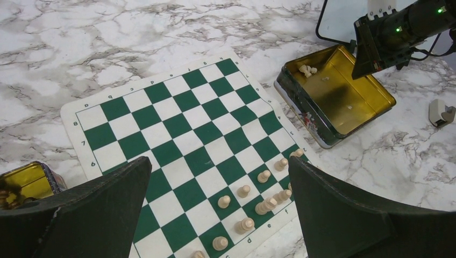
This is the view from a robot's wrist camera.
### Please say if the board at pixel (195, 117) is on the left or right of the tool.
left

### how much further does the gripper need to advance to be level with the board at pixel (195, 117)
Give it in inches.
7.6 inches

